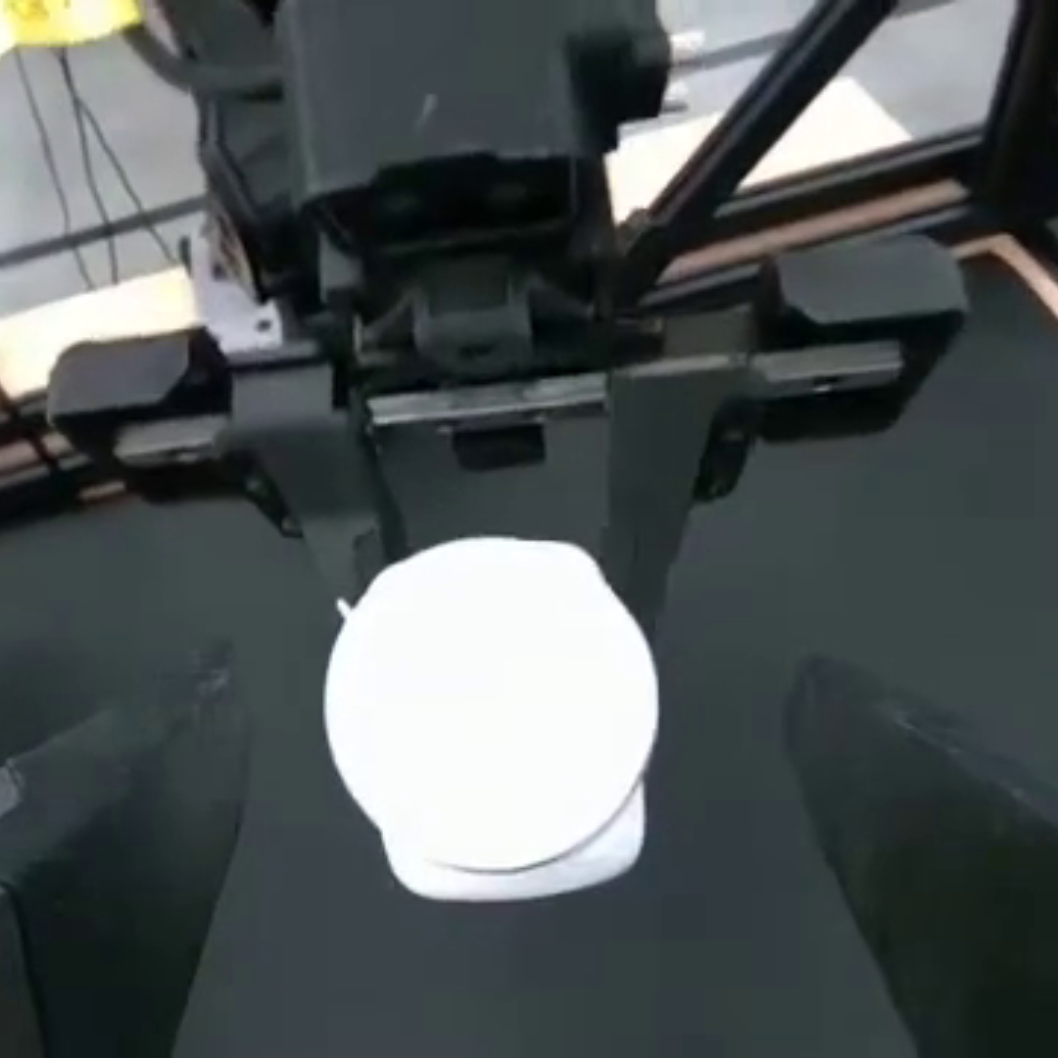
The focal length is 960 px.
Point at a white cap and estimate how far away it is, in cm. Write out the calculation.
Location: (492, 677)
Endpoints: (324, 703), (656, 703)
Span in the image = 656 - 324 = 332 px
Real span ≈ 3.8 cm
Distance = focal length × real span / span in the image = 960 × 3.8 / 332 = 11.0 cm
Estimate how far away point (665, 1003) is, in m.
0.314
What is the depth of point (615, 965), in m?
0.324
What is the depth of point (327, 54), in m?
0.141
